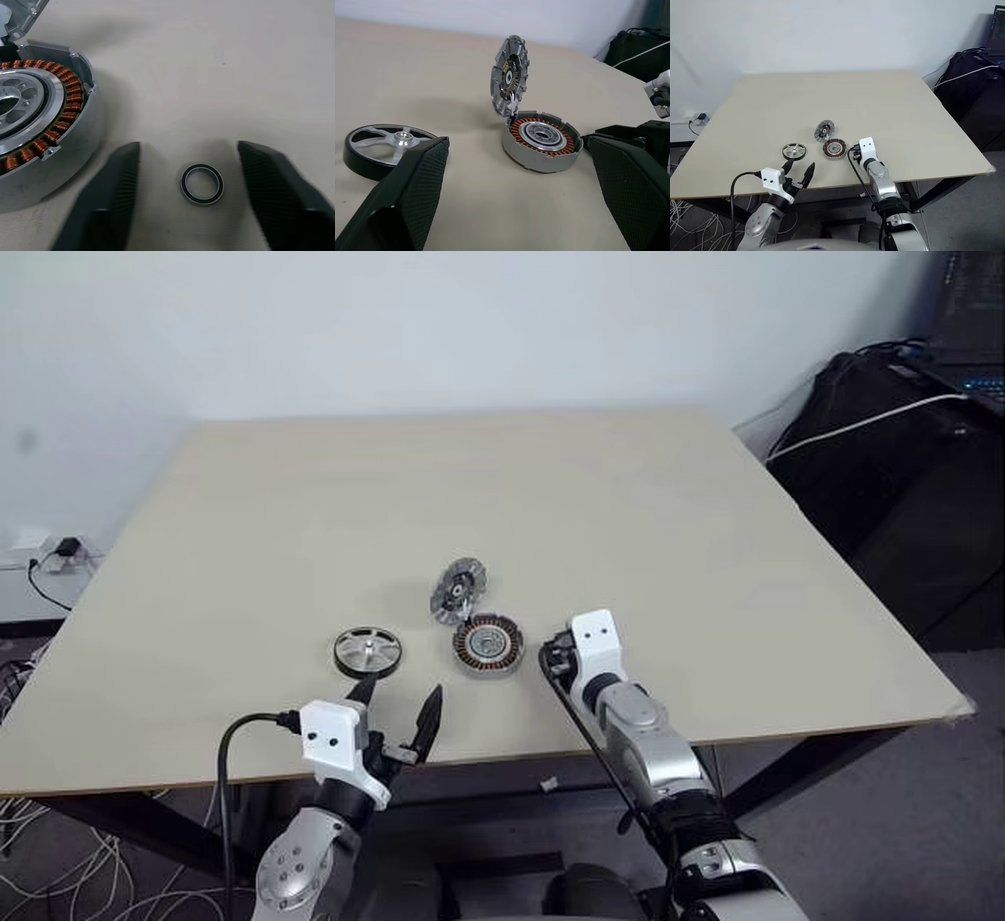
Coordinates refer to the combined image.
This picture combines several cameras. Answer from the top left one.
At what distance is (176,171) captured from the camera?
0.103m

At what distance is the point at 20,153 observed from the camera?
0.286ft

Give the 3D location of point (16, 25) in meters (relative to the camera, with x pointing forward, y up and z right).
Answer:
(0.117, 0.058, -0.085)

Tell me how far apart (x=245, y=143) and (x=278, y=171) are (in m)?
0.024

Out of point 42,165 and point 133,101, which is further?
point 133,101

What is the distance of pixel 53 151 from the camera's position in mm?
86

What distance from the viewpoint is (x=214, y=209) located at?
92 millimetres

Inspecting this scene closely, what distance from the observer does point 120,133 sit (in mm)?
116

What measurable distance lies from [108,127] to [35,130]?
3.8cm

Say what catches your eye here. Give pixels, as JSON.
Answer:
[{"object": "small ring", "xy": [201, 183]}]

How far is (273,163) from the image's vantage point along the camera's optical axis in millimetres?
72

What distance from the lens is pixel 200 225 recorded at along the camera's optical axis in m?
0.089

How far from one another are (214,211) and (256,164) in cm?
2.9

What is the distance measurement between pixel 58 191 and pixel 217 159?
0.080 metres

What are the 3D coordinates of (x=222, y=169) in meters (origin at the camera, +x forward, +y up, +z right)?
(0.103, -0.022, 0.029)

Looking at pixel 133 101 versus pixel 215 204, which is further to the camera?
pixel 133 101

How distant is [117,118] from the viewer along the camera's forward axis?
0.402ft
